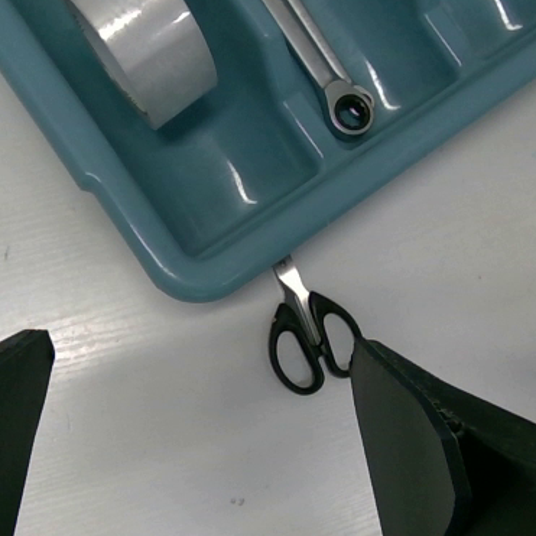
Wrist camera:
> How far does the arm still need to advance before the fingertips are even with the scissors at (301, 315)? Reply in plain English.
Something like 141 mm.
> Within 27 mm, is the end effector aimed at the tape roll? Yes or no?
No.
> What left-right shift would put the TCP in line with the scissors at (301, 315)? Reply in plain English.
For the scissors at (301, 315): 59 mm to the right.
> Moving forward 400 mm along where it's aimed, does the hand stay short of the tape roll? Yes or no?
No.
